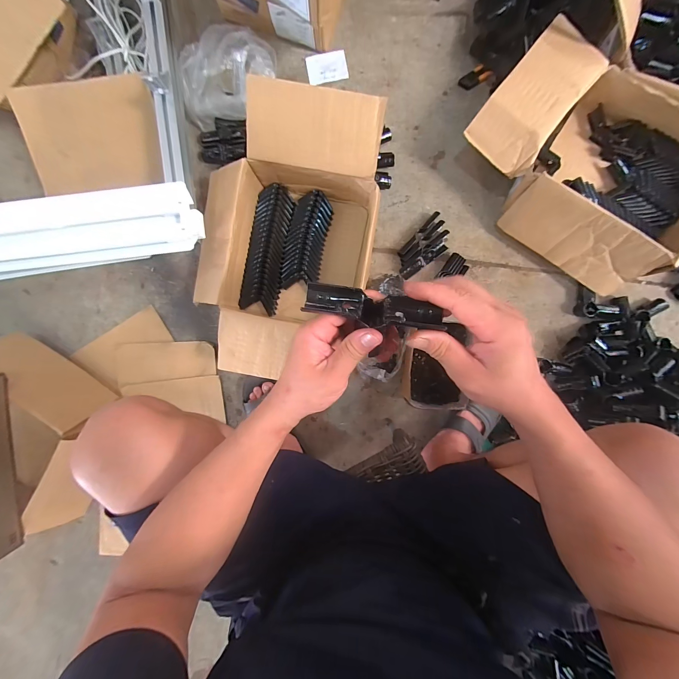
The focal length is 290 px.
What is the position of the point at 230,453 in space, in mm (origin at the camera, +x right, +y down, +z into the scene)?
(-112, 116, 299)

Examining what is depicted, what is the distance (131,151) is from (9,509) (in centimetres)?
86.1

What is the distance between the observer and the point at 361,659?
24.5 centimetres

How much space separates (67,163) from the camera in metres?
0.69

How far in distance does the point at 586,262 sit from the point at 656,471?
515mm

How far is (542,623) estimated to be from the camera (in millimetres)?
360

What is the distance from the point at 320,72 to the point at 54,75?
66.1cm

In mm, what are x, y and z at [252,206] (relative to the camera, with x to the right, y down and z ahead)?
(-207, -315, 690)

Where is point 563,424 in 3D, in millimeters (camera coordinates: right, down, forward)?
(195, 74, 254)

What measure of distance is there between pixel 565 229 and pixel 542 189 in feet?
0.34

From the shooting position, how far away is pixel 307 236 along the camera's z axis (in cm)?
69.9

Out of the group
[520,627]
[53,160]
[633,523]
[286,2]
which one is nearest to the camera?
[633,523]

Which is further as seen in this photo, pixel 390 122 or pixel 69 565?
pixel 69 565

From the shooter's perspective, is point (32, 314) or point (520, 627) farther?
point (32, 314)

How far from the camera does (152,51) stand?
607 millimetres

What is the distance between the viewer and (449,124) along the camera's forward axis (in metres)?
0.72

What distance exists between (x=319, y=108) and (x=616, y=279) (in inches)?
28.84

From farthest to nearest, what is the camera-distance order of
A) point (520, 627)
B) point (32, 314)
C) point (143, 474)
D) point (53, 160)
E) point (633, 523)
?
point (32, 314) → point (53, 160) → point (520, 627) → point (143, 474) → point (633, 523)

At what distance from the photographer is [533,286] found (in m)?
0.71

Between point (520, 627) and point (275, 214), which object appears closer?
point (520, 627)

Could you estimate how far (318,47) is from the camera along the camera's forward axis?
730 mm

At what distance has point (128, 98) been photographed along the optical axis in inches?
26.83

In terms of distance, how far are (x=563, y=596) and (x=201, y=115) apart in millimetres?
1101
